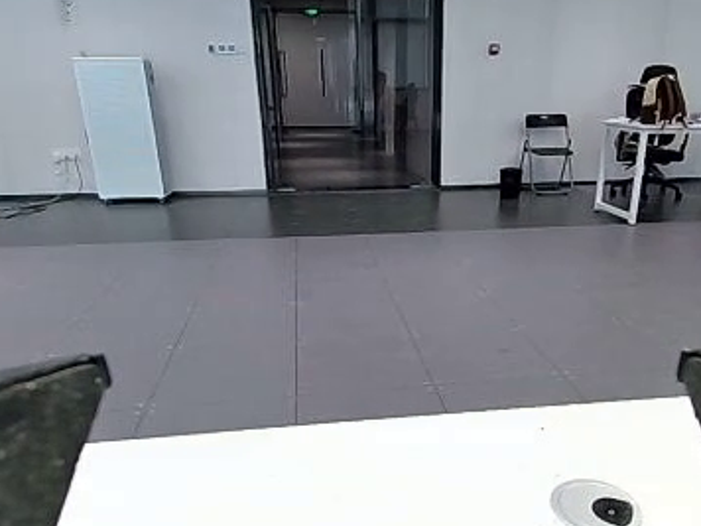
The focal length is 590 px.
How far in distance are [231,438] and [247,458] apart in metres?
0.04

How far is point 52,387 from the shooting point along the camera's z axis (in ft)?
0.29

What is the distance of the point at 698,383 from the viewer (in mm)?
82

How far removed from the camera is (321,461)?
459mm

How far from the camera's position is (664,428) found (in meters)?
0.47

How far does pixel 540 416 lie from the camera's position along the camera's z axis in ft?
1.66

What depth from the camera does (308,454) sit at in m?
0.47

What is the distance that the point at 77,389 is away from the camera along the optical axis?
0.309 ft

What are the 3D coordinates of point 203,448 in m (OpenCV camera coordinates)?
(-0.119, 0.151, 0.491)

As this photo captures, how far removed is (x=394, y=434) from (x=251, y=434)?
12.2cm

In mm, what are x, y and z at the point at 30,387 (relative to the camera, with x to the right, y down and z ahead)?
(-42, 17, 84)

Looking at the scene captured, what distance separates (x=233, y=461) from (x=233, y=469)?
13mm

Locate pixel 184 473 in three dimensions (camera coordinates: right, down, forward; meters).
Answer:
(-0.126, 0.160, 0.457)

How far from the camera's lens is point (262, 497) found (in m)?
0.42

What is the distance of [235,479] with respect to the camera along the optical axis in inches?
17.45
